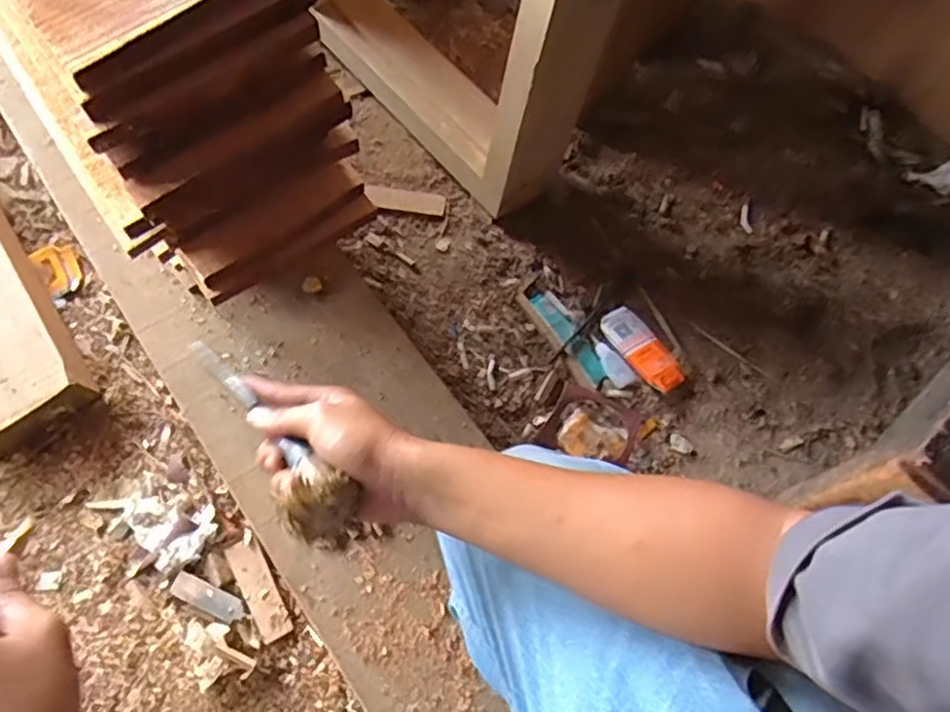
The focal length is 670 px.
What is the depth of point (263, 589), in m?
0.73
